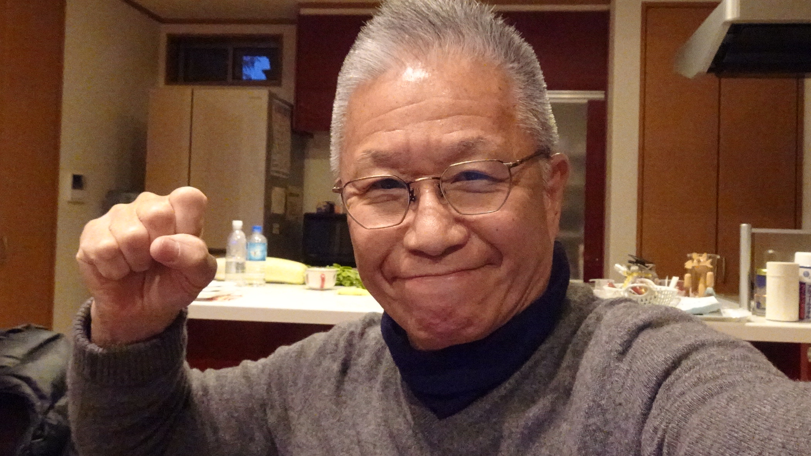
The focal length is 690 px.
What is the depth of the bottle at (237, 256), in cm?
234.8
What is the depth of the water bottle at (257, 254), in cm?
235.3
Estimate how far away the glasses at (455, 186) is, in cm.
53.9
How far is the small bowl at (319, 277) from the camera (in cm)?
230.3
